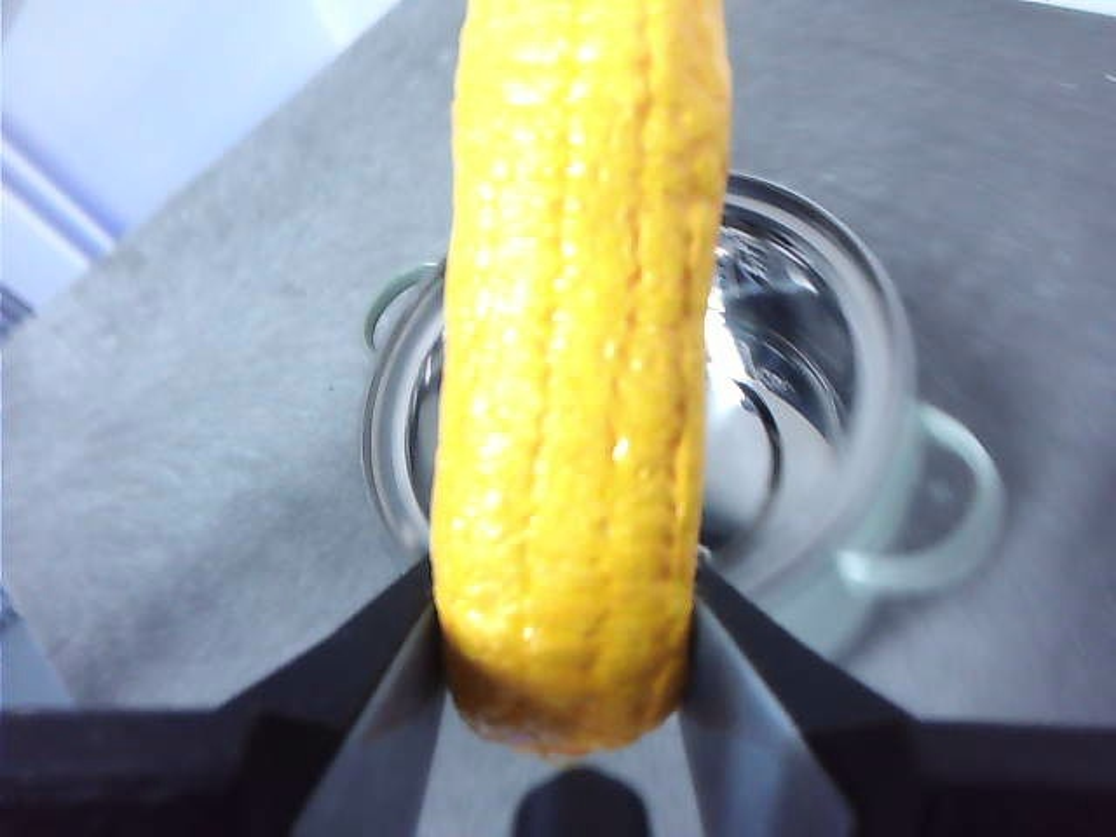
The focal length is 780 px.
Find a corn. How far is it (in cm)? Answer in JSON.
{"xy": [576, 349], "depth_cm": 9.3}
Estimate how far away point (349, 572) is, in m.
0.480
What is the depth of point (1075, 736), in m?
0.060
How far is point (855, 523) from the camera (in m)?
0.279
